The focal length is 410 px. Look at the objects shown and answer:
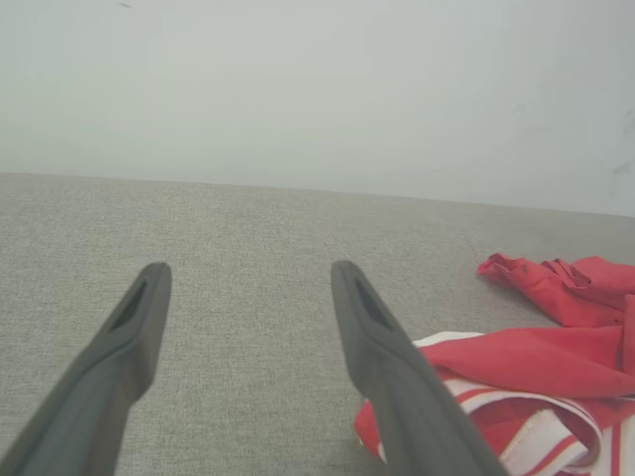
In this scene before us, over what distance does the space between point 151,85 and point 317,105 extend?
9.29 inches

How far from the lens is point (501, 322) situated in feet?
1.045

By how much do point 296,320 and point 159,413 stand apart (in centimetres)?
10.7

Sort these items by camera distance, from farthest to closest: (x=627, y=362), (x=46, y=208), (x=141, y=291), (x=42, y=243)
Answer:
(x=46, y=208), (x=42, y=243), (x=627, y=362), (x=141, y=291)

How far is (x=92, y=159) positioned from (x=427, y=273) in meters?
0.494

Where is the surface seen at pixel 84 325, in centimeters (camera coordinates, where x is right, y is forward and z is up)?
(-14.4, 23.5, -5.4)

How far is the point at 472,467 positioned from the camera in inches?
2.33

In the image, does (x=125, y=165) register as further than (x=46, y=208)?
Yes

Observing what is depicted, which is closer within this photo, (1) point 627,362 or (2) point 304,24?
(1) point 627,362

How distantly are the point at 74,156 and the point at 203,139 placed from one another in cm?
19.1

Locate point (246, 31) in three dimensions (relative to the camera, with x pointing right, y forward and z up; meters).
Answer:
(-0.094, 0.534, 0.274)

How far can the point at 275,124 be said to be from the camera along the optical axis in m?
0.605

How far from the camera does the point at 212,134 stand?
592mm

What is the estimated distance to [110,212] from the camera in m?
0.359

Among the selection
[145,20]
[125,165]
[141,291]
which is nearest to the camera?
[141,291]

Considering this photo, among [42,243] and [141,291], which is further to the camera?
[42,243]

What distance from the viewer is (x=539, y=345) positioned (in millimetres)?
223

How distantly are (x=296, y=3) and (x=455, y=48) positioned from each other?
0.240 meters

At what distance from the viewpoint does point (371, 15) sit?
0.562m

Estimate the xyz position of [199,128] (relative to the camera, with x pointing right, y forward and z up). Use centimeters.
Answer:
(-17.3, 58.2, 16.1)

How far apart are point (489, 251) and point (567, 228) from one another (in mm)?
169

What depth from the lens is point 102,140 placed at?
558 millimetres

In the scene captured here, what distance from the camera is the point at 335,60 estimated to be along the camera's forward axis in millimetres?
580
